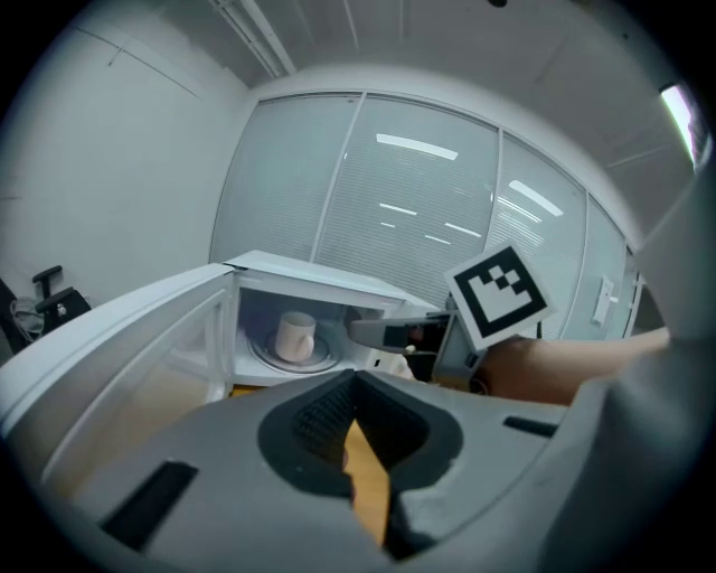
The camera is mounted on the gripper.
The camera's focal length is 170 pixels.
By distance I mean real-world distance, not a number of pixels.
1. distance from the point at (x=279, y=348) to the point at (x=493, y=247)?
15.7 in.
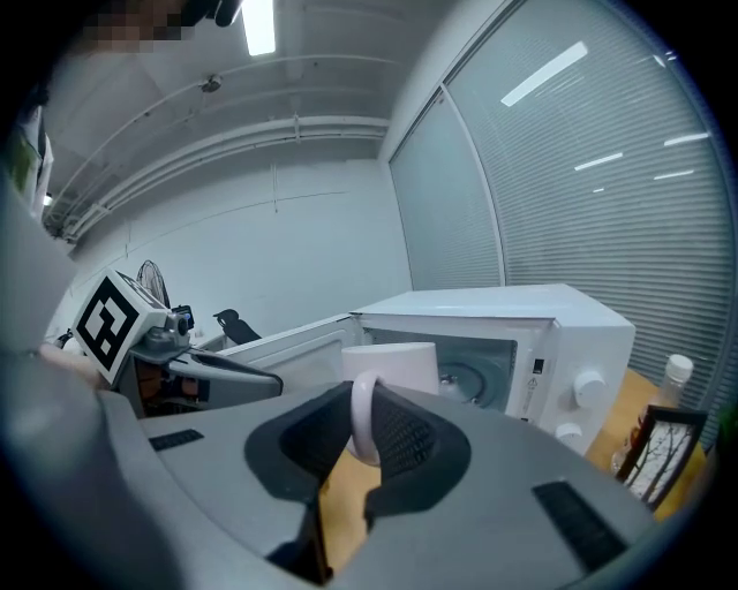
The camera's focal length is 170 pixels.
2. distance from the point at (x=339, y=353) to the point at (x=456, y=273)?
45.6 in.
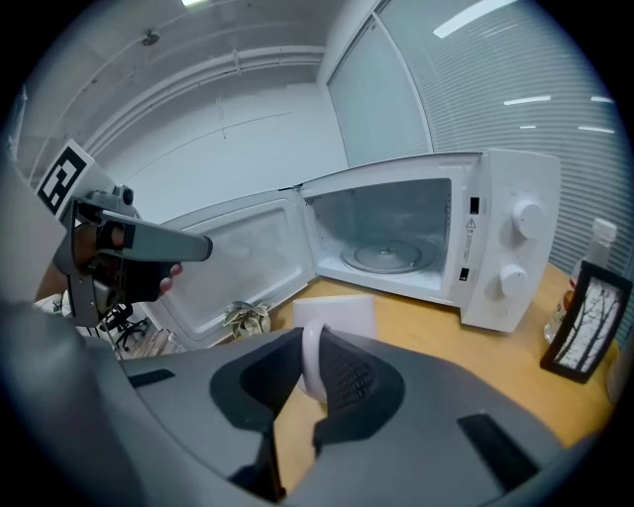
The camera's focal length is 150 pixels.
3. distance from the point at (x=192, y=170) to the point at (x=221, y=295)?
82.8 in.
